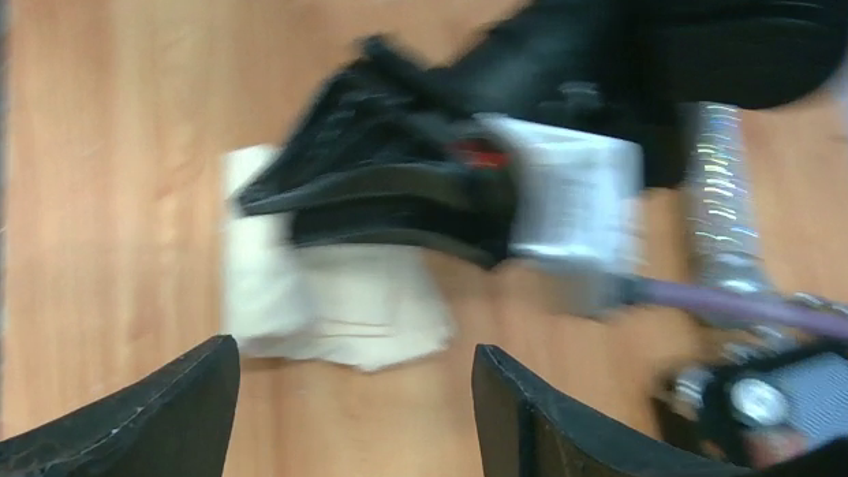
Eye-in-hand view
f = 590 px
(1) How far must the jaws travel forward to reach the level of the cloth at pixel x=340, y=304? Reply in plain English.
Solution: Moving straight along its axis, the tool tip reaches the level of the cloth at pixel x=340, y=304 after 11.2 centimetres.
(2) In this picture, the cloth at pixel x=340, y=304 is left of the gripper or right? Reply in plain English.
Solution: Aligning the TCP with the cloth at pixel x=340, y=304 requires a shift to the left.
